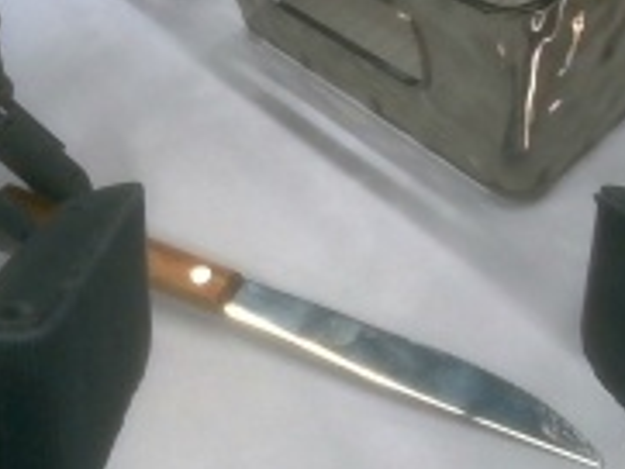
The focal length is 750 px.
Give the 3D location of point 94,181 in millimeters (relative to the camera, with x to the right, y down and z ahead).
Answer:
(-81, -20, 278)

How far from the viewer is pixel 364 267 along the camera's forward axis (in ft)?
0.757

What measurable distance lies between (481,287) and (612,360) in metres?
0.123

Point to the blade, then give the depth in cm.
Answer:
[395,367], 20.9 cm

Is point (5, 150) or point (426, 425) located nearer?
point (426, 425)

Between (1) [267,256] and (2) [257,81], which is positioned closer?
(1) [267,256]

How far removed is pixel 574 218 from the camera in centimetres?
22.4

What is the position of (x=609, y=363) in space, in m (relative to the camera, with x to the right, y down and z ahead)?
(0.037, 0.016, 0.096)

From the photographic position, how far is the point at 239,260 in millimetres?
243

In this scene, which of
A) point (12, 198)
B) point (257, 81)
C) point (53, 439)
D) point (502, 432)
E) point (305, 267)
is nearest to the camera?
point (53, 439)

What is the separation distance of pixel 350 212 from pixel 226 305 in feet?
0.164

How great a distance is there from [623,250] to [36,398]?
0.068 m

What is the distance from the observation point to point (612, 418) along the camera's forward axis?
190 mm

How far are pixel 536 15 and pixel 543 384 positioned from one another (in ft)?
0.307

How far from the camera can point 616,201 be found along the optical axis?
9.3cm

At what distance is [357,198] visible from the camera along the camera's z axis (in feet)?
0.810

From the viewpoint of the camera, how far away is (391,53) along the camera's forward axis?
27.7 centimetres

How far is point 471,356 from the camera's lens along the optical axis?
8.15 inches
